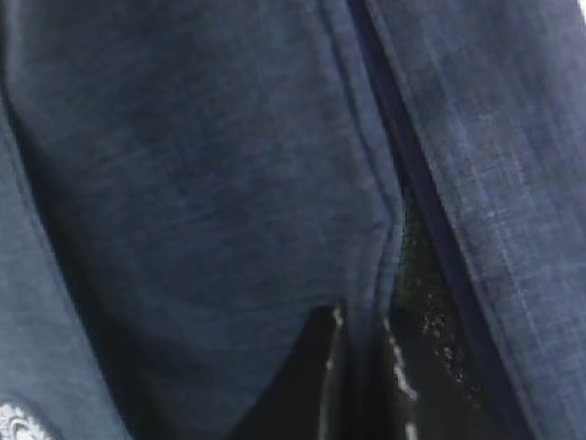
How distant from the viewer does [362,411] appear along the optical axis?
4.10 inches

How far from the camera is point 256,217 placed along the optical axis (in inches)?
4.72

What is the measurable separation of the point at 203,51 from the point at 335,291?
4.4 centimetres

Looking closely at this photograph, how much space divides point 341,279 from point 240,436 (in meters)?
0.034

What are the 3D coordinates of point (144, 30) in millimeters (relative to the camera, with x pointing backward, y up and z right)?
(-117, 31, -24)

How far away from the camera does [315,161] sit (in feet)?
0.364

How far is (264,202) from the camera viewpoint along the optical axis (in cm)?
11.8

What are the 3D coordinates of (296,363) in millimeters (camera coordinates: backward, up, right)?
(-104, -21, 1)

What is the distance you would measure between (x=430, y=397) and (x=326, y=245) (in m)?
0.030

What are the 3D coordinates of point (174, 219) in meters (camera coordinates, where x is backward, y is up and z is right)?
(-0.128, 0.000, -0.021)

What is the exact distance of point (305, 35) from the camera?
10.5cm

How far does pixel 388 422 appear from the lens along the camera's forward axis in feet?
0.326

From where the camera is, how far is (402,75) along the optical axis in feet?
0.358

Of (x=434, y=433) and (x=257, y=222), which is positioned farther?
(x=257, y=222)

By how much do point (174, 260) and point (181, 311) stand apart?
10 mm

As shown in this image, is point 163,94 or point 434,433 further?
point 163,94

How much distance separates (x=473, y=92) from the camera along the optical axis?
0.112 metres

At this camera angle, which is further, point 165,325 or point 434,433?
point 165,325

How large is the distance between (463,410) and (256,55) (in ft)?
0.198

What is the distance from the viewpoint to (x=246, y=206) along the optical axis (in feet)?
0.394
